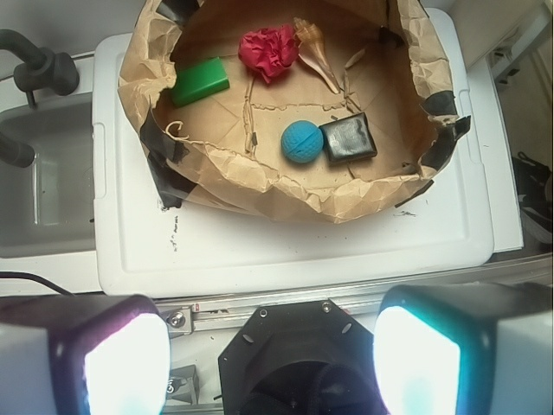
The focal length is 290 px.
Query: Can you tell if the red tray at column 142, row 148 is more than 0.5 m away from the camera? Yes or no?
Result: I can't answer that: there isn't a red tray in the photo.
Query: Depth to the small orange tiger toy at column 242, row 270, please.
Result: I can't tell, because I don't see any small orange tiger toy.
Query: Locate the white tabletop with one point.
Result: column 286, row 243
Query: Need the farther of the point at column 421, row 49 and the point at column 227, row 309 from the camera.
Result: the point at column 227, row 309
Query: i need the depth for the point at column 205, row 337
Result: 0.281 m
